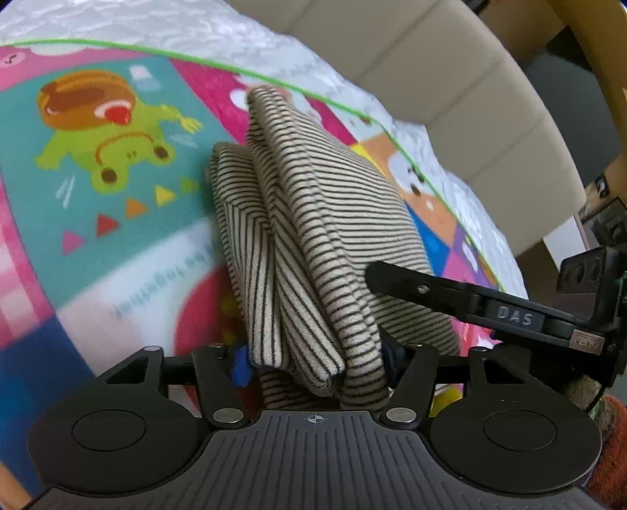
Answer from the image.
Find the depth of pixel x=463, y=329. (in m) 0.301 m.
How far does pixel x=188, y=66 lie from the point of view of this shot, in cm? 23.4 cm.
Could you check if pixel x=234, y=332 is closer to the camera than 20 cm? Yes.
